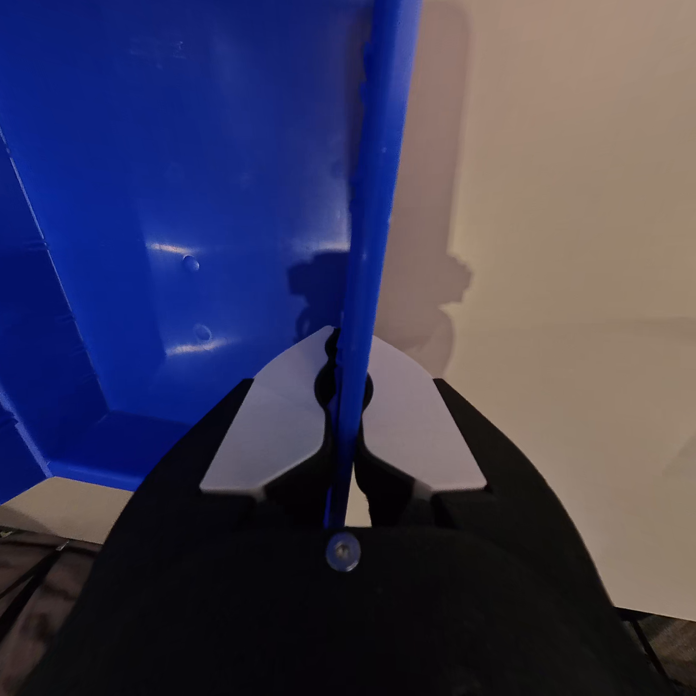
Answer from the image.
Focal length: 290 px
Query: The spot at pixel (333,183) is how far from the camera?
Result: 13.8 centimetres.
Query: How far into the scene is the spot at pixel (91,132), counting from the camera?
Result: 14.4 centimetres.
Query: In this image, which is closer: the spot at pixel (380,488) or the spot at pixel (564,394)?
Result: The spot at pixel (380,488).
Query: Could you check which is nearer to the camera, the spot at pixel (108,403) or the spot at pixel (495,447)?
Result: The spot at pixel (495,447).
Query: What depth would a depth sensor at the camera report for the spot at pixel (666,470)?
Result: 19.2 centimetres.
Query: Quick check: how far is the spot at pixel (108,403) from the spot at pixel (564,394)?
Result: 32.0 centimetres.
